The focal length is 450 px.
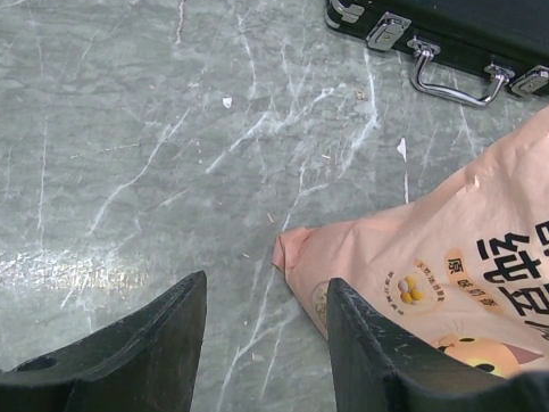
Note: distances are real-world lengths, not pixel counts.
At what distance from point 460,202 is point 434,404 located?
0.21 m

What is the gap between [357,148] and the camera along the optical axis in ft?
1.39

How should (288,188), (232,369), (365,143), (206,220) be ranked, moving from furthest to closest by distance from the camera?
1. (365,143)
2. (288,188)
3. (206,220)
4. (232,369)

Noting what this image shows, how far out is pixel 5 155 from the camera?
329 mm

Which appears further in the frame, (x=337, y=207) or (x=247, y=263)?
(x=337, y=207)

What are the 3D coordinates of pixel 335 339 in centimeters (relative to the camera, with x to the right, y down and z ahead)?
(1.7, 3.8, 12.3)

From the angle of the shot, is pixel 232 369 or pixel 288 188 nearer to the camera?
pixel 232 369

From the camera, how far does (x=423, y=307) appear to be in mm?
250

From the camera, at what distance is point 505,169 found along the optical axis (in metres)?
0.21

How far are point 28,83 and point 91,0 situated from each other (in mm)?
92

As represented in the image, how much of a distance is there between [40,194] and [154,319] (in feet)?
0.89

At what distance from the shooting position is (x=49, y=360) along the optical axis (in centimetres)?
7.7

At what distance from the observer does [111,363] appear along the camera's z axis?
0.07 metres

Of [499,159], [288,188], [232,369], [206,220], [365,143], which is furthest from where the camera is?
[365,143]

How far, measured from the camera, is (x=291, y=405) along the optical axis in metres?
0.34

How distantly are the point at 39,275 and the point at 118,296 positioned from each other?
0.184 ft

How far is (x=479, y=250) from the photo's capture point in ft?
0.72

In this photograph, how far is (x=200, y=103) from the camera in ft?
1.27

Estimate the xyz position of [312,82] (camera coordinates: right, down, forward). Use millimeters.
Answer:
(36, -117, 429)

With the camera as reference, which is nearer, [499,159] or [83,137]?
[499,159]

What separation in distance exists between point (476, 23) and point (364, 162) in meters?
0.17

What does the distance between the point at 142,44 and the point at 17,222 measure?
0.582ft

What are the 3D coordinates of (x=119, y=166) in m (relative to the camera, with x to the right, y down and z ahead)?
(-0.121, -0.030, 0.352)
